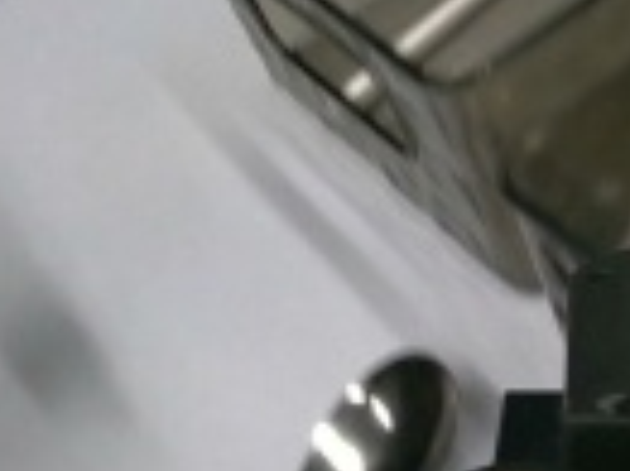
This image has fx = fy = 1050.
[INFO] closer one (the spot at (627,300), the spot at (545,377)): the spot at (627,300)
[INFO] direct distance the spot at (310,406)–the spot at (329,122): 9.9 cm
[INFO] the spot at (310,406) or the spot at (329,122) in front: the spot at (310,406)
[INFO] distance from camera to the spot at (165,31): 42.0 cm
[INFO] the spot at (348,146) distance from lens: 33.8 cm
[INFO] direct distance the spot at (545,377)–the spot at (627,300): 17.0 cm
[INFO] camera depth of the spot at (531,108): 22.5 cm
